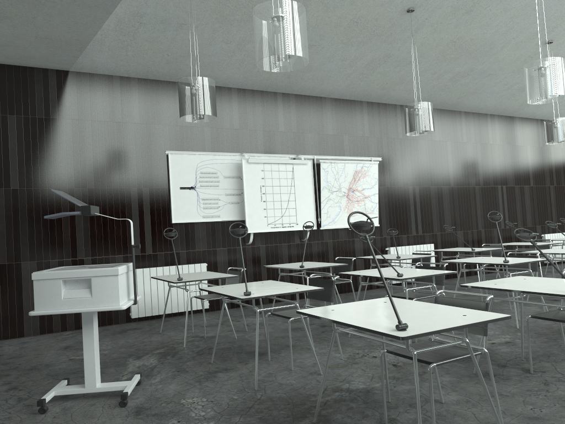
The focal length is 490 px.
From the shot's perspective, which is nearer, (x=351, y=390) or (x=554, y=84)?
(x=351, y=390)

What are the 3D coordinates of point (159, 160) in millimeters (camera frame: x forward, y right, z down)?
(6659, -1678, -695)

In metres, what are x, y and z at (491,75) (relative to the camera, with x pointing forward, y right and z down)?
(8.51, 3.63, -2.38)

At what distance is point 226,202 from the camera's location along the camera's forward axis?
705 centimetres

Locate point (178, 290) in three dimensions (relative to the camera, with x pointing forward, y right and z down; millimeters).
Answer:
(6599, -1403, 1053)

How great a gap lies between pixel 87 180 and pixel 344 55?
156 inches

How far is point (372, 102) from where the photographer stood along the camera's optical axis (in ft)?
28.2

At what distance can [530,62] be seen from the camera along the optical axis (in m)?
4.74

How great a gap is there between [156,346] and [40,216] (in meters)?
2.30

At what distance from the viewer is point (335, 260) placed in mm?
6585

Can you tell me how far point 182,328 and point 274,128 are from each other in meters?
3.37

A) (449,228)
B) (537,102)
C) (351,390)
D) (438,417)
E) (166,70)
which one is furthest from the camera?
(449,228)

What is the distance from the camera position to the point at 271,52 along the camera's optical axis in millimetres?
3189

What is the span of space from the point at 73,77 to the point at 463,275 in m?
7.50

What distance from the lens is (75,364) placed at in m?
4.44

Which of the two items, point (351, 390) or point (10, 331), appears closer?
point (351, 390)

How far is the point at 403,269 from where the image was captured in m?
4.94

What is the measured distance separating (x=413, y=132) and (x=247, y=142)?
2439mm

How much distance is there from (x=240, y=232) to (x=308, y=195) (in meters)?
3.85

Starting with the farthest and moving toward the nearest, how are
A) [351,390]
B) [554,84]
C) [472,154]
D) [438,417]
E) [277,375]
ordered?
[472,154]
[554,84]
[277,375]
[351,390]
[438,417]

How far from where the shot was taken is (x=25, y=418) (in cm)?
317

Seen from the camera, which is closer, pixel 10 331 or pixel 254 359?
pixel 254 359

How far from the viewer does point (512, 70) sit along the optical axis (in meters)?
8.49
